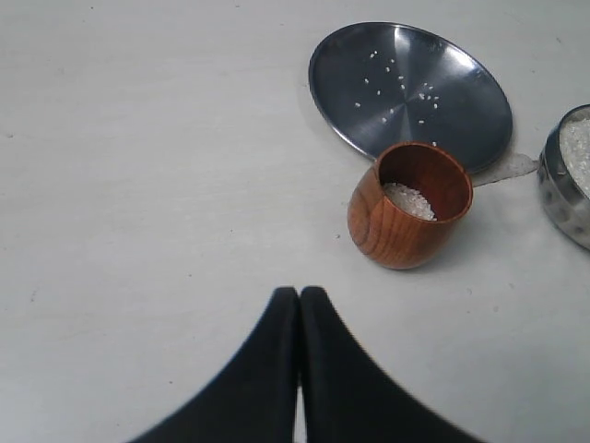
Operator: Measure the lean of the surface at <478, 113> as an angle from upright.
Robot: 70 degrees.
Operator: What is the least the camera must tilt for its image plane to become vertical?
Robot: 58 degrees.
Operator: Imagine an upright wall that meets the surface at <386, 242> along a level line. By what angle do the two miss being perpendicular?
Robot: 87 degrees.
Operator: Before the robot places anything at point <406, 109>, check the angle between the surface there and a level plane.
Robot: 6 degrees.
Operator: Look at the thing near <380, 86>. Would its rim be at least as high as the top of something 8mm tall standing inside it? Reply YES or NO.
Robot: YES.
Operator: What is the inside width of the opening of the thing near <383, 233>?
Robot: 65mm.
